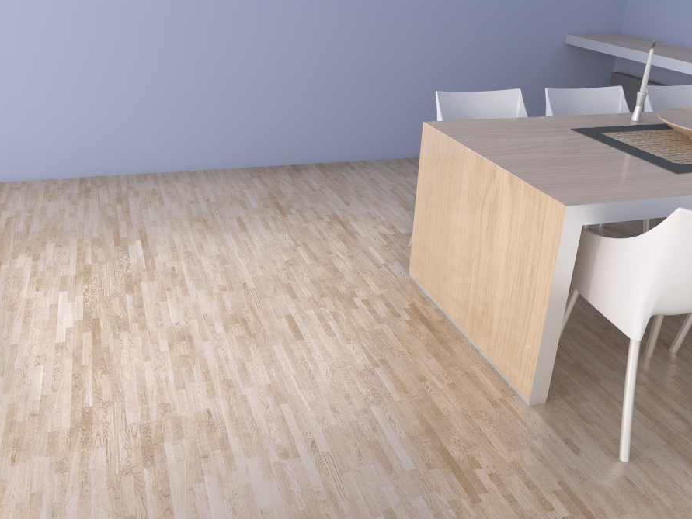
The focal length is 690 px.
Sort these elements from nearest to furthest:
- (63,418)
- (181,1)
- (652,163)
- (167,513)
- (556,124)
(167,513)
(63,418)
(652,163)
(556,124)
(181,1)

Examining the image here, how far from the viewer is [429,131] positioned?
9.29 feet

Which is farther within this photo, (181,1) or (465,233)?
(181,1)

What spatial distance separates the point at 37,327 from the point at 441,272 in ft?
5.27

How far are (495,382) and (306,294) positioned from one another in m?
0.92

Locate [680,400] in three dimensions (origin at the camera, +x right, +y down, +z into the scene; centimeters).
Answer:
(115, 49, 241)

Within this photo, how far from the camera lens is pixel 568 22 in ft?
15.8

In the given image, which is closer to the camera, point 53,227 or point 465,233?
point 465,233

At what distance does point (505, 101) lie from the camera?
3247mm

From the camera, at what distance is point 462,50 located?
4.65 meters

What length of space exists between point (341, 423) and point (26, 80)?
2889mm

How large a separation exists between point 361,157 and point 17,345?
279 centimetres

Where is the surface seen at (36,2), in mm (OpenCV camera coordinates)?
(-1696, -1407, 3707)

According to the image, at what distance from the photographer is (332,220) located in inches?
147

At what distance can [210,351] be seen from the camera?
2531 millimetres

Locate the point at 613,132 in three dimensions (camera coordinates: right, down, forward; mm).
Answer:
(1101, -524, 2846)

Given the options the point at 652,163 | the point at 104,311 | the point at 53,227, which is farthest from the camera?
the point at 53,227

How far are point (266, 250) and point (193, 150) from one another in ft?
4.33

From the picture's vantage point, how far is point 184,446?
2.07 meters

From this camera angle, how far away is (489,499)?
76.3 inches

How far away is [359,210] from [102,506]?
93.4 inches

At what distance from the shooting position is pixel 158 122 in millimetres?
4194

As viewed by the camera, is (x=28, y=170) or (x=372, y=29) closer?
(x=28, y=170)
